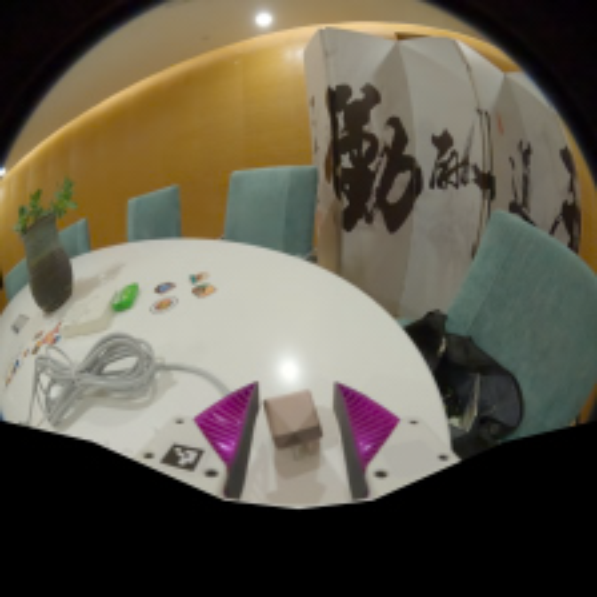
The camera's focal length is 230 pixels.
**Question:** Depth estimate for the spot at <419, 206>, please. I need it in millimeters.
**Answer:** 1028

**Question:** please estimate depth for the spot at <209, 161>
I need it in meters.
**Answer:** 2.002

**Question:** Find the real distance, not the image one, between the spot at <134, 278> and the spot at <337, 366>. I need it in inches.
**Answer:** 21.9

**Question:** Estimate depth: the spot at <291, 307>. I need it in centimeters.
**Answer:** 35.9

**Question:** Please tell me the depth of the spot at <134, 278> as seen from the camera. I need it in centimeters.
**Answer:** 50.5

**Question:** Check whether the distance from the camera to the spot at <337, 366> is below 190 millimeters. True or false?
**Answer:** False.

